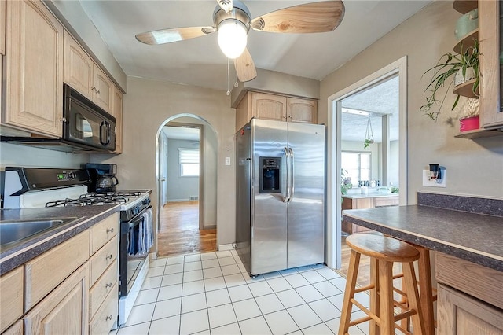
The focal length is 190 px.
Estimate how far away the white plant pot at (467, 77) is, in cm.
100.0
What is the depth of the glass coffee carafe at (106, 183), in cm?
218.4
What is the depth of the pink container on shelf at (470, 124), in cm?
103.7
